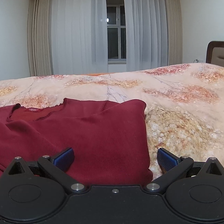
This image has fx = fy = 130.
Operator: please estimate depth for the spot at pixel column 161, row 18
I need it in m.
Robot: roughly 2.00 m
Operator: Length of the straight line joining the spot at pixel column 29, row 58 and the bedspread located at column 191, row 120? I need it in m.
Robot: roughly 2.92 m
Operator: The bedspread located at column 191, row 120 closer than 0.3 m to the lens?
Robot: yes
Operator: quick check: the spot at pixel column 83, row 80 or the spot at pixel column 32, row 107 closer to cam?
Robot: the spot at pixel column 32, row 107
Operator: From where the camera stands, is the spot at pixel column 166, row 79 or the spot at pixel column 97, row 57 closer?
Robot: the spot at pixel column 166, row 79
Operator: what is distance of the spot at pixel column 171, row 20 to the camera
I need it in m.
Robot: roughly 1.97 m
